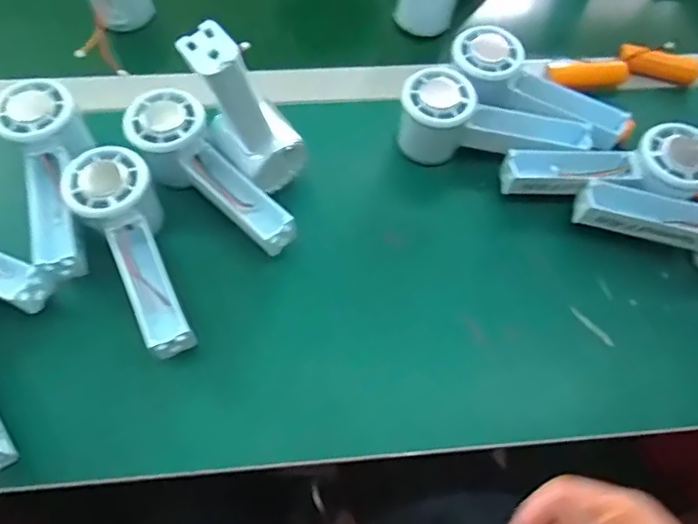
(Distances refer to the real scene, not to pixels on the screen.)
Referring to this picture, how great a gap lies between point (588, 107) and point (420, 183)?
0.490 ft

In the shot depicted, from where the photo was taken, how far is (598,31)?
0.905 metres

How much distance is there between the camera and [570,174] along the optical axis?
0.419 m

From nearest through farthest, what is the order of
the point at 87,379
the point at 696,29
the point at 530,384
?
the point at 87,379
the point at 530,384
the point at 696,29

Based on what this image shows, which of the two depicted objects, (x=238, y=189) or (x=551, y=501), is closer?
(x=551, y=501)

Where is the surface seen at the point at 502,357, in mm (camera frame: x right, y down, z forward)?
(118, 72, 419)

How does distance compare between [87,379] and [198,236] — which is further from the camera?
[198,236]

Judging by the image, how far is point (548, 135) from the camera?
16.95 inches

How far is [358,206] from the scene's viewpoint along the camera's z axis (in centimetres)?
44.7

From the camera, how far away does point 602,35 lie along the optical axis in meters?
0.907

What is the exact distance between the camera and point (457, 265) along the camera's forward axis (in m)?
0.432

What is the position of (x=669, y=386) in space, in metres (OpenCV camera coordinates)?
(0.229, 0.088, 0.391)

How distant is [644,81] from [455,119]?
0.212 m

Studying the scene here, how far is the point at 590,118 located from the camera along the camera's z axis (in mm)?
429

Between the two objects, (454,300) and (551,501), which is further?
(454,300)

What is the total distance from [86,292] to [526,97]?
0.374 metres

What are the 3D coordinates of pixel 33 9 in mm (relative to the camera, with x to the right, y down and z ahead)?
(-602, -483, 1005)

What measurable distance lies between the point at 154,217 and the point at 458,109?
249mm

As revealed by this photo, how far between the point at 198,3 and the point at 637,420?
1.086 metres

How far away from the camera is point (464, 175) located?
0.450 m

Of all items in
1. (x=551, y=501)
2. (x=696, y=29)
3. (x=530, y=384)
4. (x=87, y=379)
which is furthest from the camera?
(x=696, y=29)

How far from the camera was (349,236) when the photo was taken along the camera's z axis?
17.61 inches

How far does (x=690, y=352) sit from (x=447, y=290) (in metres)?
0.178
